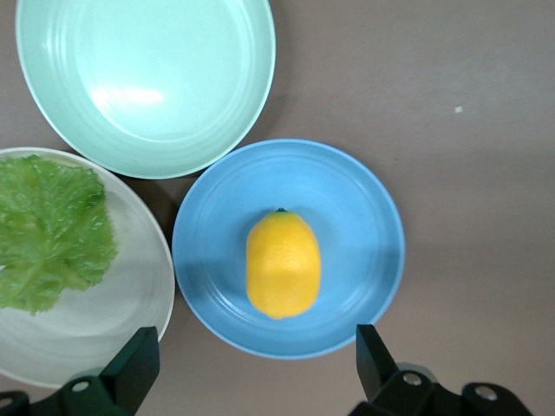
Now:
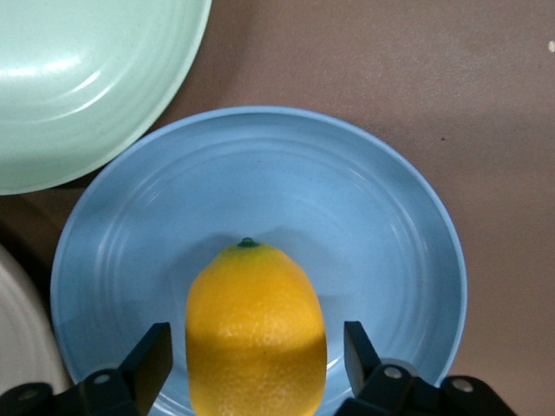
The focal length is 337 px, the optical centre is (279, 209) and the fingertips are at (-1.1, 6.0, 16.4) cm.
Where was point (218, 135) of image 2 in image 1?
[267, 152]
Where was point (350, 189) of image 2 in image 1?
[340, 186]
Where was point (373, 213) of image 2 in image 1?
[353, 201]
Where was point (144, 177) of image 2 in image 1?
[225, 173]
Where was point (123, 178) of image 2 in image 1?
[215, 174]
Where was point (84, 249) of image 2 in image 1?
[190, 211]
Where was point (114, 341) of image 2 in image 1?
[200, 269]
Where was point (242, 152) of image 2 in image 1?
[279, 162]
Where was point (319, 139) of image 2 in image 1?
[323, 156]
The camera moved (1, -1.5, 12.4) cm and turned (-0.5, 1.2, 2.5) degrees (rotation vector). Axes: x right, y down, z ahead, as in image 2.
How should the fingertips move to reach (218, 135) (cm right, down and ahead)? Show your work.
In image 1: (267, 152)
Lens distortion: small
Corrected for the turn = (267, 152) rotated by (0.5, -1.2, -2.5) degrees = (257, 150)
Disparity in x = 257 - 218 = 39 px
Pixels from centre = 257 - 279 = -22 px
Depth = (focal length · move right - pixels from centre · move ahead) / disparity = (337 · 1 - (-22) · 12.4) / 39 = (337 - (-272.8)) / 39 = 609.8 / 39 = 15.6 cm
Right of the camera = (x - centre x) · depth / focal length = (218 - 279) · 15.6 / 337 = -2.8 cm
Down from the camera = (y - centre y) · depth / focal length = (135 - 209) · 15.6 / 337 = -3.4 cm
From the fingertips = (right, down, depth) - fingertips = (-2.8, -3.4, 15.6) - (-1.1, 6.0, 16.4) = (-1.7, -9.4, -0.8) cm
Between the fingers? no
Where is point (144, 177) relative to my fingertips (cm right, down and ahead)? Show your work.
In image 1: (225, 173)
Lens distortion: small
Corrected for the turn = (225, 173) rotated by (0.5, -1.2, -2.5) degrees = (216, 172)
Disparity in x = 216 - 144 = 72 px
Pixels from centre = 216 - 279 = -63 px
Depth = (focal length · move right - pixels from centre · move ahead) / disparity = (337 · 1 - (-63) · 12.4) / 72 = (337 - (-781.2)) / 72 = 1118.2 / 72 = 15.5 cm
Right of the camera = (x - centre x) · depth / focal length = (144 - 279) · 15.5 / 337 = -6.2 cm
Down from the camera = (y - centre y) · depth / focal length = (177 - 209) · 15.5 / 337 = -1.5 cm
From the fingertips = (right, down, depth) - fingertips = (-6.2, -1.5, 15.5) - (-1.1, 6.0, 16.4) = (-5.1, -7.5, -0.9) cm
Between the fingers? no
